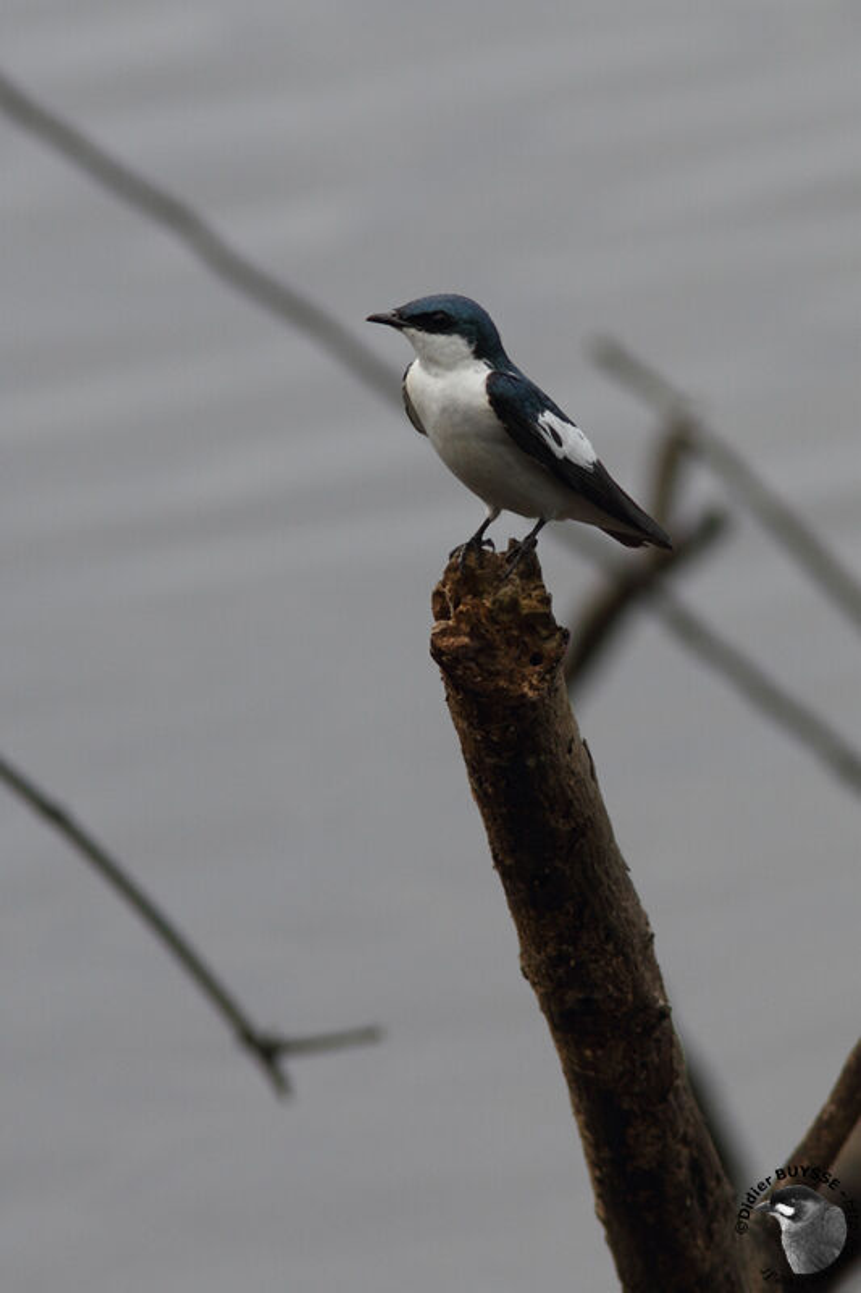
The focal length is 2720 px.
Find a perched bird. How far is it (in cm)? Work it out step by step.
Pixel: (504, 427)
Edges: (394, 311), (627, 547)
Span in pixels = √((627 − 394)² + (547 − 311)²) = 332 px
Physical span ≈ 11.3 cm
Distance = focal length × physical span ÷ span in pixels = 2720 × 11.3 ÷ 332 = 92.6 cm
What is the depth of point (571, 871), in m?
0.79
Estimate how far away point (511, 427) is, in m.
0.92
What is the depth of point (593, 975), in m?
0.80
